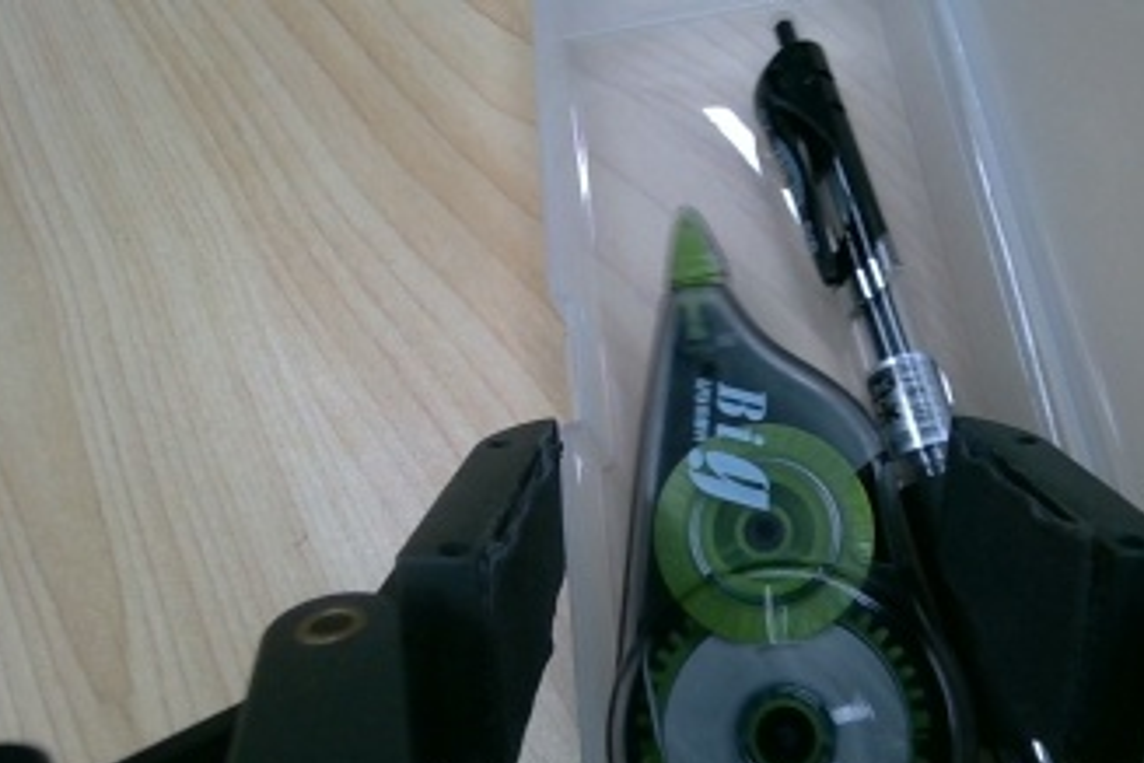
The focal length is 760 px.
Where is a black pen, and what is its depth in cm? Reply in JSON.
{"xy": [799, 110], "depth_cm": 12.8}
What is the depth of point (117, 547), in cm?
13.6
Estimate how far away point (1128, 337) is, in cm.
13.0
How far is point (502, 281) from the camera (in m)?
0.146
